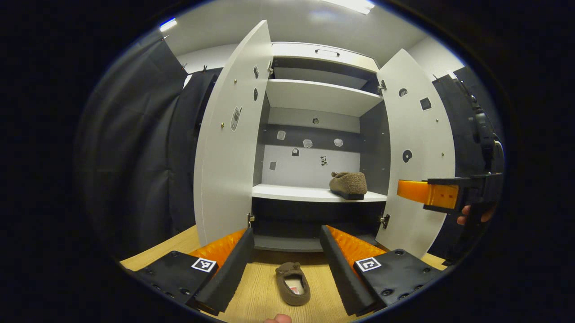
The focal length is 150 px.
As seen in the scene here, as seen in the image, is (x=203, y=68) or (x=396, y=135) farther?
(x=203, y=68)

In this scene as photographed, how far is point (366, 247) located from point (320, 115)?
2.571 feet

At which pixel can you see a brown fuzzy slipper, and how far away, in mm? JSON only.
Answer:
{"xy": [348, 185], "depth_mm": 407}

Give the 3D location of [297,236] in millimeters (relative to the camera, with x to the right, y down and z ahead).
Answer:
(42, 327, 501)

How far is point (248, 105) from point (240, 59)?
0.144 meters

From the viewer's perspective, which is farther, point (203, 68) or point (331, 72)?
point (203, 68)

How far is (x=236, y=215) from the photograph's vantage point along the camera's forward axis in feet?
0.979

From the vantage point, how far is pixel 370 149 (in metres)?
0.598

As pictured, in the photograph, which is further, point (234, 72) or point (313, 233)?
point (313, 233)

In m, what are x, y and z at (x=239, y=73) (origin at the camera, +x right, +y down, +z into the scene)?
(-0.099, -0.214, 0.236)

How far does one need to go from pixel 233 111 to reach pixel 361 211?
0.685 m

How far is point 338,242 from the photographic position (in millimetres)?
106

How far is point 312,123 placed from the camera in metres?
0.755

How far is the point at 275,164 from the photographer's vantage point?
74.0cm

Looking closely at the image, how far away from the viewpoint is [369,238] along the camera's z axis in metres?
0.424

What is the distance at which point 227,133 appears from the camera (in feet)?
0.797

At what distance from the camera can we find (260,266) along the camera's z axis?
15.72 inches

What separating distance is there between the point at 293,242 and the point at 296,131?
1.981 ft

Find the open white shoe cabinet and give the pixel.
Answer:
(314, 194)
